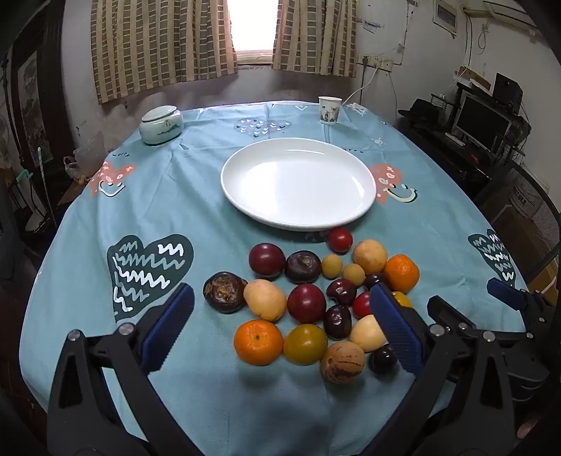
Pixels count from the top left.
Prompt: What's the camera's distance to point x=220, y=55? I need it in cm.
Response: 82.9 centimetres

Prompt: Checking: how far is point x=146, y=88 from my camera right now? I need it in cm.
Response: 88.9 centimetres

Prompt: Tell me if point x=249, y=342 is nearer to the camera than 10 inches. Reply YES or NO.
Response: YES

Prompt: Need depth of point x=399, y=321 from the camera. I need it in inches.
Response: 3.0 inches

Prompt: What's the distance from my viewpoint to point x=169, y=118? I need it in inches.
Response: 19.0 inches

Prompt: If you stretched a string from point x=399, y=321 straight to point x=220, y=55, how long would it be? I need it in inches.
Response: 48.4 inches

